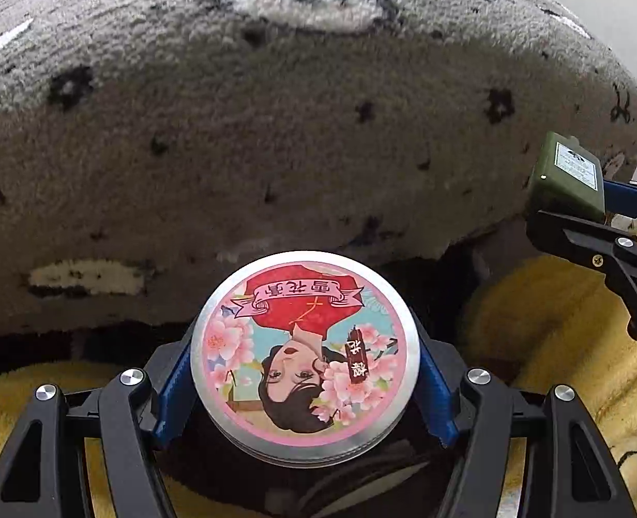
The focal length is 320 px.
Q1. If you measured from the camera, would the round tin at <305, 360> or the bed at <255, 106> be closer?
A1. the round tin

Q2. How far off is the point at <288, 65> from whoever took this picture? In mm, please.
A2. 125 millimetres

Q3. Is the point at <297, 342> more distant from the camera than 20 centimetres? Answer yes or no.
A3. no

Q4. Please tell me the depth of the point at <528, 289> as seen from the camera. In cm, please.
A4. 35.6 centimetres

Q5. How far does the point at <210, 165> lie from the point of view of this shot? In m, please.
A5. 0.139 metres

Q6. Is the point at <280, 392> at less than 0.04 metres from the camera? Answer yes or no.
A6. no

